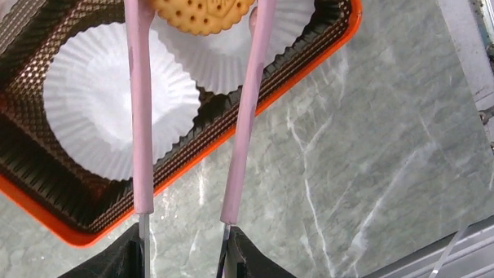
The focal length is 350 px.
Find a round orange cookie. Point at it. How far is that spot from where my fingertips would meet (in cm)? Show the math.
Where the fingertips would meet: pixel (188, 232), depth ≈ 14.9 cm
Round orange cookie: pixel (201, 14), depth ≈ 13.6 cm
Ahead = object depth - fingertip depth = 13.6 - 14.9 = -1.3 cm
Right of the fingertips ≈ 0.6 cm
Down from the fingertips ≈ -8.5 cm
Distance = sqrt(ahead^2 + right^2 + down^2) = sqrt((-1.3)^2 + 0.6^2 + (-8.5)^2) = 8.6 cm
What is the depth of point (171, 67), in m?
0.20
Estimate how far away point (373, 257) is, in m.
0.29
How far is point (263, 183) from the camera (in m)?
0.26
